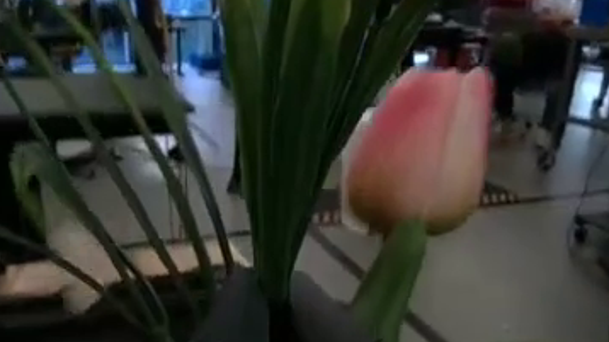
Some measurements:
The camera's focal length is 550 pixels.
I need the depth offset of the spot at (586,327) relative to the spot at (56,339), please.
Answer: ~5.6 feet.
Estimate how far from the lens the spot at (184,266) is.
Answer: ~2.2 feet.
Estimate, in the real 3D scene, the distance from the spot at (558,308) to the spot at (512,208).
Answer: ~3.9 feet.
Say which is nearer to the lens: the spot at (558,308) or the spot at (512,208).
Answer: The spot at (558,308).
